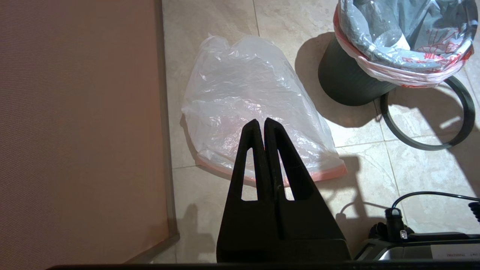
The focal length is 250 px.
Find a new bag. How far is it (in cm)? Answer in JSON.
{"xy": [255, 101], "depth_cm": 56.7}
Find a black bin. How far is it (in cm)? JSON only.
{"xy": [349, 83], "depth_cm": 60.1}
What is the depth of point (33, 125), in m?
0.246
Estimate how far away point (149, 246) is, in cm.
48.3
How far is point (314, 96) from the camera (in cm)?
72.7
